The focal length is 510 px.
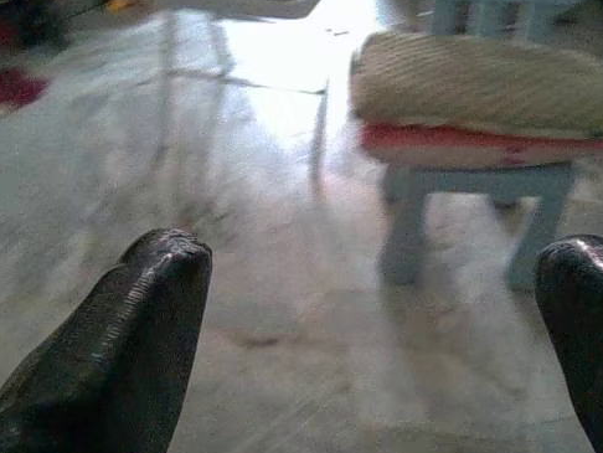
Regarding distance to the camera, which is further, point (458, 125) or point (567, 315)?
point (458, 125)

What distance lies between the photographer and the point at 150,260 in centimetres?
8.6

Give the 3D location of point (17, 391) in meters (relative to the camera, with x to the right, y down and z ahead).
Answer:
(-0.033, 0.019, 0.061)

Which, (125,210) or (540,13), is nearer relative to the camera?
(540,13)

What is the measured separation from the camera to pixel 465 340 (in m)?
0.909

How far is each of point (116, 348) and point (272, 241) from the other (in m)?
1.030

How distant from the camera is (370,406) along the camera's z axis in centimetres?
84.2

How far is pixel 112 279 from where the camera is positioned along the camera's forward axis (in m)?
0.080

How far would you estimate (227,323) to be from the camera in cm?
95.8

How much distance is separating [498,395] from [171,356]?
0.884m

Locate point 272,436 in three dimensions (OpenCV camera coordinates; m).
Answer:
(-0.046, 0.339, 0.820)

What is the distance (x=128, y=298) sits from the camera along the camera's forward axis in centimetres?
7.4

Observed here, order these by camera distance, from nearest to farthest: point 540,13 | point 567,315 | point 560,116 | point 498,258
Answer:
point 567,315 < point 560,116 < point 540,13 < point 498,258

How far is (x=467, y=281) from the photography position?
998 millimetres

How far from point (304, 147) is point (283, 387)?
65.9 centimetres

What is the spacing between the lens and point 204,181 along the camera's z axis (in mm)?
1235

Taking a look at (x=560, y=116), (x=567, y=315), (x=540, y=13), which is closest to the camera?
(x=567, y=315)

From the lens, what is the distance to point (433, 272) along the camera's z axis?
1016 millimetres

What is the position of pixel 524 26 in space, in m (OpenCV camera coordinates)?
(0.412, -0.370, 0.909)

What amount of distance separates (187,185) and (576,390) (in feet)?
3.912

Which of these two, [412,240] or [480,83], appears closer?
[480,83]

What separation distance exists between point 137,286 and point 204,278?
0.024 meters

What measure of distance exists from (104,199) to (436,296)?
2.548ft
